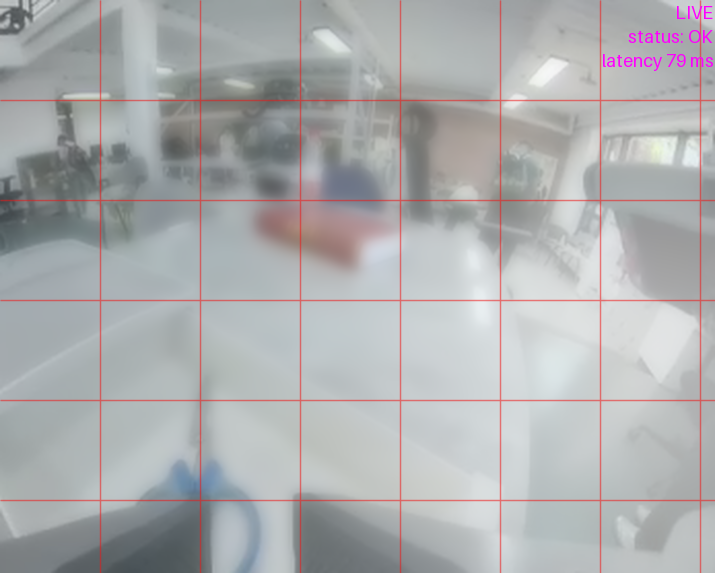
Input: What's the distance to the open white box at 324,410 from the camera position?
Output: 0.192 meters, roughly.
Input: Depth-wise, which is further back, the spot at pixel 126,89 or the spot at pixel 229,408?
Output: The spot at pixel 126,89 is further.
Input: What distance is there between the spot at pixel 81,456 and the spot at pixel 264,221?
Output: Straight line: 0.583 meters.
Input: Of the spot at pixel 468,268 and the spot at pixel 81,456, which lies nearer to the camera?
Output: Looks like the spot at pixel 81,456.
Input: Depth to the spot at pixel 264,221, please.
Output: Looks like 0.652 meters.
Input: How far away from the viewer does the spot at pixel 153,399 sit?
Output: About 0.190 meters.
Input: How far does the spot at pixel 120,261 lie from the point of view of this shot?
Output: The spot at pixel 120,261 sits about 0.256 meters away.
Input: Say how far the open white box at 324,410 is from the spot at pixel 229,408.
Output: Straight line: 0.078 meters.
